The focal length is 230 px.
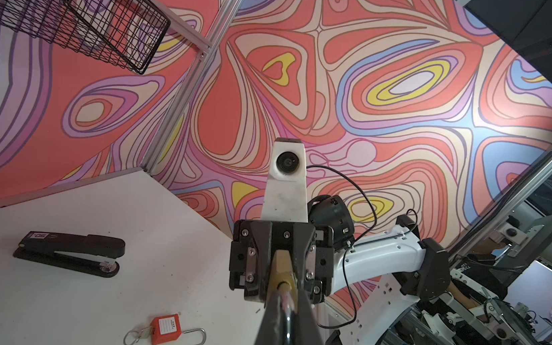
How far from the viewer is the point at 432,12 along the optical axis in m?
0.620

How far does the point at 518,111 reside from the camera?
0.629 meters

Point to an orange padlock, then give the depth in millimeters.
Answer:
[165, 329], 424 millimeters

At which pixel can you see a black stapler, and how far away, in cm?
(69, 252), 42.6 cm

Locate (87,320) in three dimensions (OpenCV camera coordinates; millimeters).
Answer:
(-317, 233, 388)

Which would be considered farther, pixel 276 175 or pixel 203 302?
pixel 203 302

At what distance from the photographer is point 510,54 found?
1.985 ft

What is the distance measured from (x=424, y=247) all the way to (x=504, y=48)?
0.630 meters

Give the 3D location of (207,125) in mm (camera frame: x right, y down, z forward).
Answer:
(-237, -152, 802)

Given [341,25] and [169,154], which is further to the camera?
[169,154]

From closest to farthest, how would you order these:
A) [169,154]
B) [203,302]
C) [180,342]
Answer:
[180,342] < [203,302] < [169,154]

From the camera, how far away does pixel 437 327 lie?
3.779 feet

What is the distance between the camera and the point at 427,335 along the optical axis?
1.132 meters

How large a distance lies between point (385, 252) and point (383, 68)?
53.4cm

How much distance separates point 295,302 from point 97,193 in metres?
0.709

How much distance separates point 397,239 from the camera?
38.8cm

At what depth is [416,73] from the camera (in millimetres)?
654

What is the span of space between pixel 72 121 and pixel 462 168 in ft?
3.461

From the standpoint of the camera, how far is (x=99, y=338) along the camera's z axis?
37.9 centimetres
